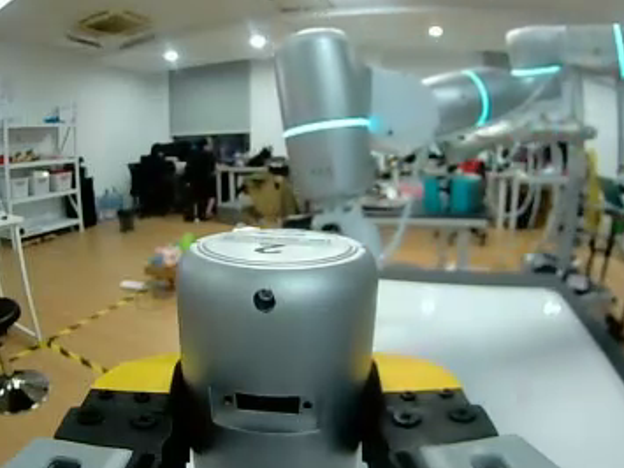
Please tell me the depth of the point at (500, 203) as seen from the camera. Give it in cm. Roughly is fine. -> approximately 460 centimetres
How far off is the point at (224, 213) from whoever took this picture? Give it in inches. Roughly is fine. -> approximately 194 inches
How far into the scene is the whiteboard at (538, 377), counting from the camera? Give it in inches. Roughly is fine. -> approximately 16 inches
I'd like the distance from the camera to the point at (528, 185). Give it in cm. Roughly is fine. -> approximately 437 centimetres
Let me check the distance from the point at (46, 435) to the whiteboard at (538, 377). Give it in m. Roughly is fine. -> approximately 1.60 metres
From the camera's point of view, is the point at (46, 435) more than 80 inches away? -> no
